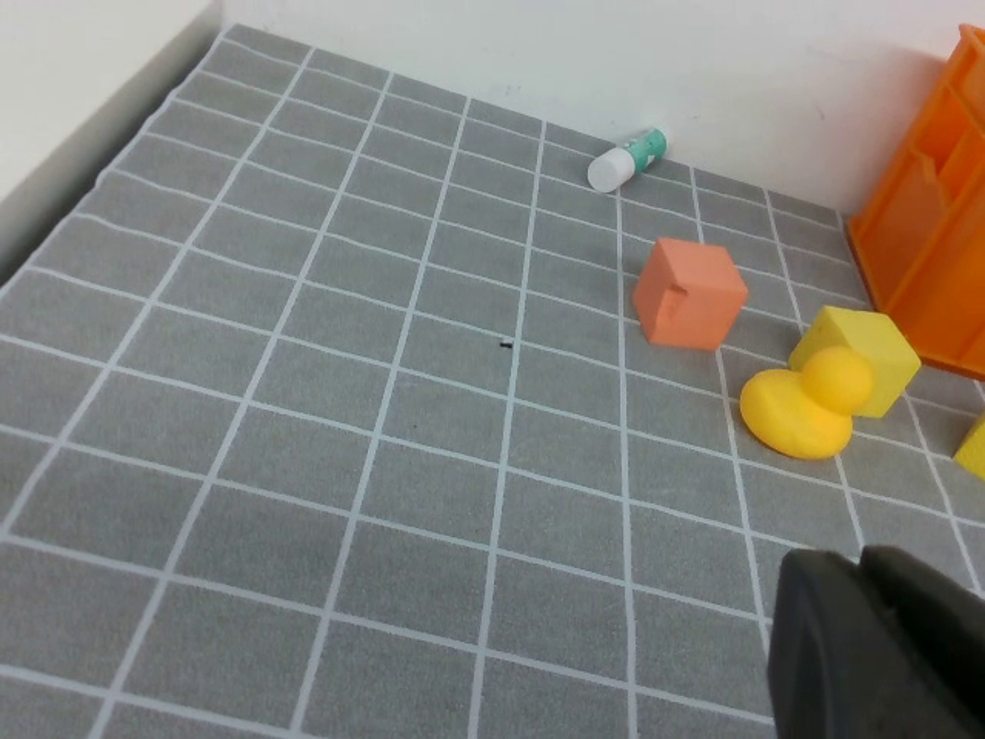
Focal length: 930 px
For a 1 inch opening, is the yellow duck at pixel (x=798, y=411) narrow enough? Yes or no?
no
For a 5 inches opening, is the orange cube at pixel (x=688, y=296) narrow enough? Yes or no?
yes
